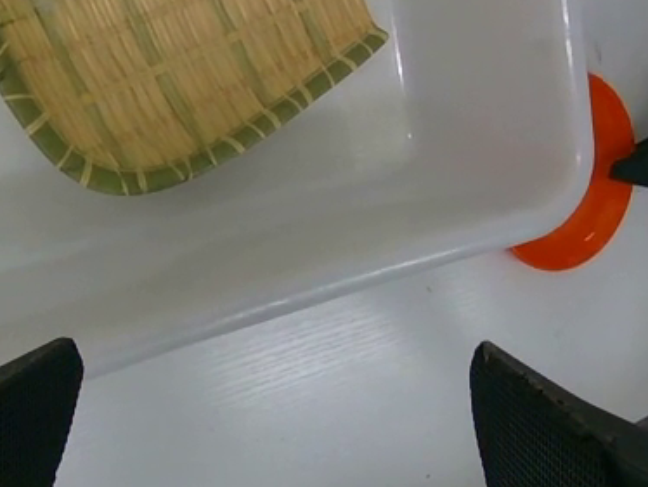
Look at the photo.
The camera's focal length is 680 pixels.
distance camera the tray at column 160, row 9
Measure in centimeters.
36.8 cm

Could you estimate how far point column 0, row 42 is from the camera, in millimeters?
316 mm

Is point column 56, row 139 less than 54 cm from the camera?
yes

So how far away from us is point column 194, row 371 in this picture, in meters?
0.418 m

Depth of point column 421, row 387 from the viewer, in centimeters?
50.5 cm

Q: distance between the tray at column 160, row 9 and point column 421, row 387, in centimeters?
31.4 cm

